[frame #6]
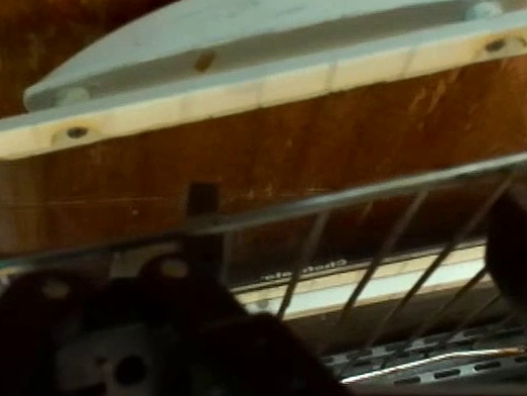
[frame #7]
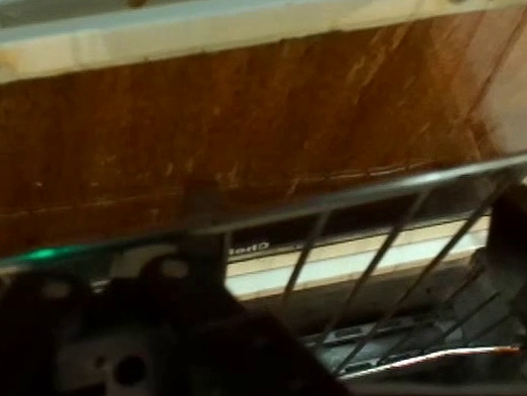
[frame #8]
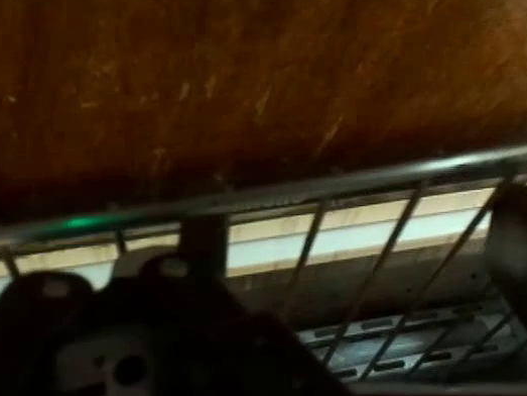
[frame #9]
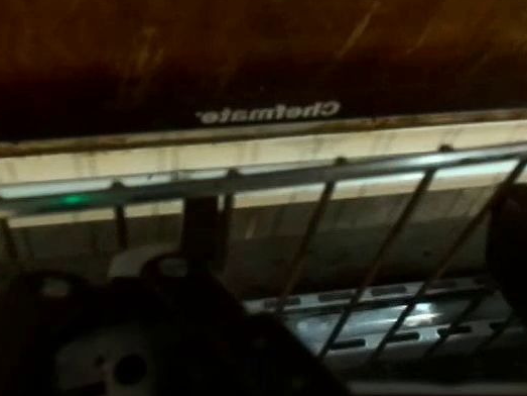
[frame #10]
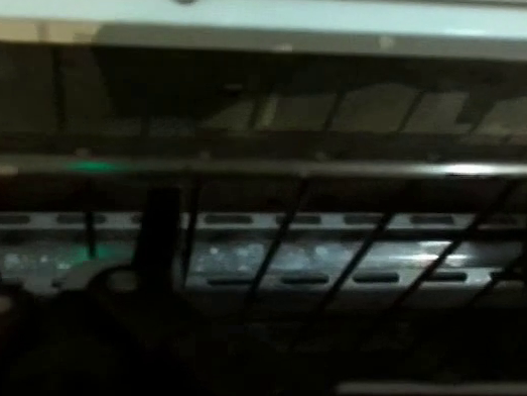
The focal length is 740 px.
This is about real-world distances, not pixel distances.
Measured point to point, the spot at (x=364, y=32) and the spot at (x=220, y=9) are 1.4 inches apart.
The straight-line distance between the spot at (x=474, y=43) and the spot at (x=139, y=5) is 3.3 inches.
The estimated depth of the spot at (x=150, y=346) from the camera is 3.9 inches.
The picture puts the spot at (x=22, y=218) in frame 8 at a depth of 10.4 inches.
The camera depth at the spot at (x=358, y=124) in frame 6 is 11.7 inches.
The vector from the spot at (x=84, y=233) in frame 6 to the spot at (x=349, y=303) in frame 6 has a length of 5.6 inches.
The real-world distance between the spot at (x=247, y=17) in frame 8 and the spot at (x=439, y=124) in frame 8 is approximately 3.9 inches.
